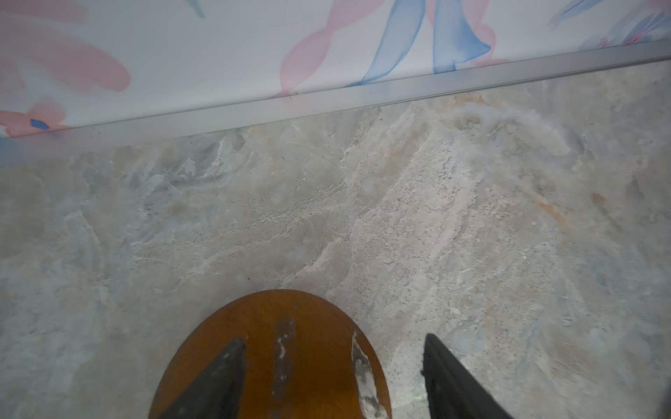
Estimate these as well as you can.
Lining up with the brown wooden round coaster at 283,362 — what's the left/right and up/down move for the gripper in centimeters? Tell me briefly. Move the gripper 2.2 cm left and 1.9 cm down.
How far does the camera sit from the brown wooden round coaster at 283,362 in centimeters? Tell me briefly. I'd estimate 10.9 cm.
